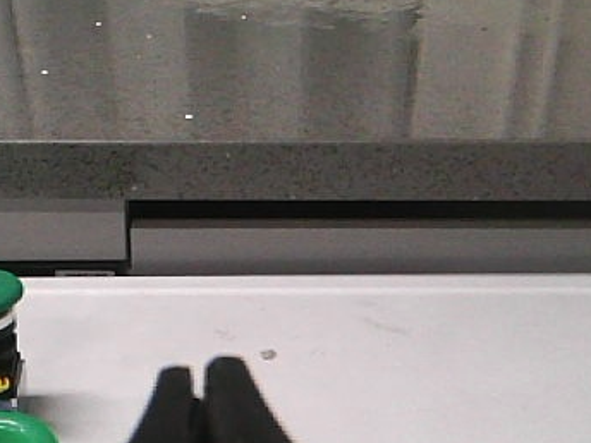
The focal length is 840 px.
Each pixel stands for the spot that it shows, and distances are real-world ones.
A straight line from point (344, 193) to point (36, 121) would be 21cm long.
The depth of point (36, 291) is 54cm.
The estimated distance from point (36, 291) to point (227, 366) is 46cm.
The actual distance between point (574, 327) and point (425, 309) is close to 9cm.
As far as I can tell, point (574, 327) is 54cm from the camera.
In the depth comparison of point (227, 366) and point (36, 121), the closer one is point (227, 366).
From the viewpoint of this photo, point (425, 309) is 55cm away.
In camera coordinates, point (344, 193) has a depth of 55cm.
